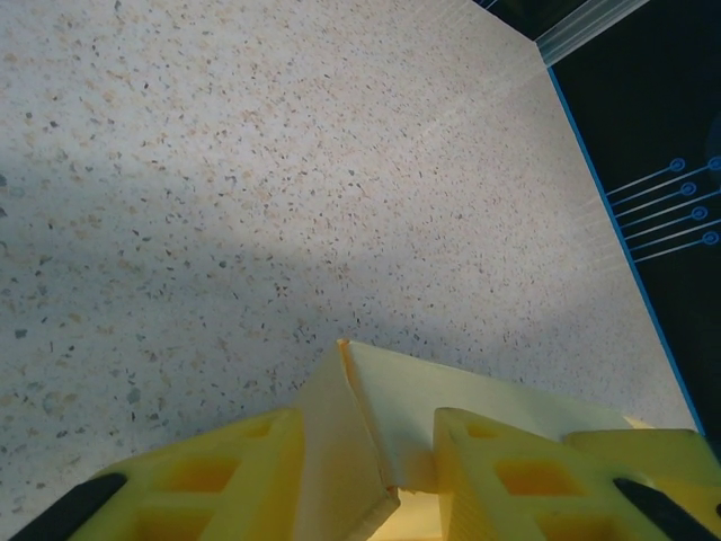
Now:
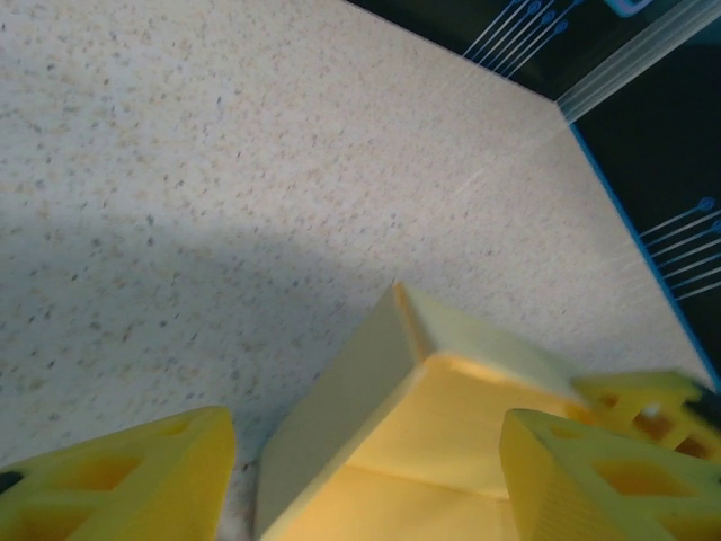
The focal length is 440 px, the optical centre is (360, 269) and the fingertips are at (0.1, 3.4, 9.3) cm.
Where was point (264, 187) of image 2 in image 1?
[182, 133]
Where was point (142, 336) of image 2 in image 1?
out of view
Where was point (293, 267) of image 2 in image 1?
[219, 243]
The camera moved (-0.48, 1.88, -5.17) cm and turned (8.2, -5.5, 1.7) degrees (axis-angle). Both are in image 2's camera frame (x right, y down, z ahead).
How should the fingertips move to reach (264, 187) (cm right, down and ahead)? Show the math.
In image 1: (182, 133)
Lens distortion: small
Without the rotation = (182, 133) rotated by (-8.2, 5.5, -1.7) degrees = (231, 207)
Parallax in x = 231 − 264 = -33 px
Pixels from centre = 231 − 360 = -129 px
Depth = (focal length × move right − pixels from centre × move ahead) / parallax = (440 × (-0.48) − (-129) × (-5.17)) / (-33) = (-211.2 − 666.93) / (-33) = -878.13 / (-33) = 26.6 cm
Right of the camera = (x − centre x) × depth / focal length = (264 − 360) × 26.6 / 440 = -5.8 cm
Down from the camera = (y − centre y) × depth / focal length = (187 − 269) × 26.6 / 440 = -5.0 cm
From the fingertips = (right, down, depth) − fingertips = (-5.8, -5.0, 26.6) − (0.1, 3.4, 9.3) = (-5.9, -8.4, 17.3) cm
Would the fingertips close on that exact spot? no
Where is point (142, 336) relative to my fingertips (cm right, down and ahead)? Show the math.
In image 1: out of view, so can't triangulate
Depth ≈ 18.3 cm
Right of the camera = (x − centre x) × depth / focal length = (142 − 360) × 18.3 / 440 = -9.1 cm
Down from the camera = (y − centre y) × depth / focal length = (336 − 269) × 18.3 / 440 = 2.8 cm
From the fingertips = (right, down, depth) − fingertips = (-9.1, 2.8, 18.3) − (0.1, 3.4, 9.3) = (-9.2, -0.6, 9.0) cm
Would the fingertips close on that exact spot? no
